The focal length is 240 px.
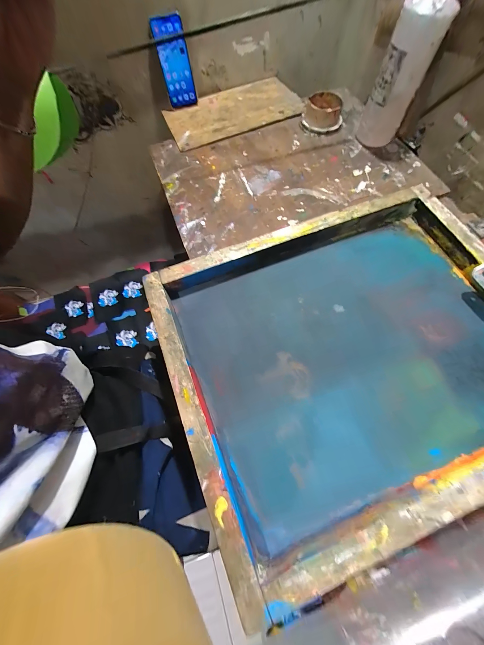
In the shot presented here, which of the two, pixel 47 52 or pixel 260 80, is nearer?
pixel 47 52

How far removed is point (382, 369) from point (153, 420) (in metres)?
0.374

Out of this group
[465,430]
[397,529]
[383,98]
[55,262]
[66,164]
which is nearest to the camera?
[397,529]

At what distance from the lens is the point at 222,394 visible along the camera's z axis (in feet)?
1.223

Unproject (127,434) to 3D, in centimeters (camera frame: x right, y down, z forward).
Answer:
(-17.1, 16.7, 36.0)

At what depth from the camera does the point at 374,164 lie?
551 mm

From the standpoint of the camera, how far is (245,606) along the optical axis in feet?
0.821

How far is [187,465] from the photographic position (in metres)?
0.429

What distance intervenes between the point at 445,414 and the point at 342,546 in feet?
0.752

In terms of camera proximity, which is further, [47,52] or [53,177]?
[53,177]

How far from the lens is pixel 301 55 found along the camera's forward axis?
2.288 feet

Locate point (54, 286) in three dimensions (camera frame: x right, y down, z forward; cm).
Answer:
(-85.8, -16.6, 110.2)

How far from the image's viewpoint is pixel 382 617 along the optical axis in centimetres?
26.8

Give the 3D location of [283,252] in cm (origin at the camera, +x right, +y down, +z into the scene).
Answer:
(7.5, -12.7, 43.8)

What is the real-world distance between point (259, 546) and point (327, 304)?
35.2 centimetres

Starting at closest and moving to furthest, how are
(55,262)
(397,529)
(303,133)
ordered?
(397,529) < (303,133) < (55,262)

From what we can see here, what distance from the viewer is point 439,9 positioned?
14.84 inches

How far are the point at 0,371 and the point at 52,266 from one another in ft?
3.438

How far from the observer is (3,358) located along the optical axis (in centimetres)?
21.2

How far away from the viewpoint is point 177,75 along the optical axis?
61.8 centimetres

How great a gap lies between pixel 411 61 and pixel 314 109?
0.655ft

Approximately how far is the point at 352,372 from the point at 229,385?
190 millimetres

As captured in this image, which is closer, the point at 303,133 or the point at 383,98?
the point at 383,98
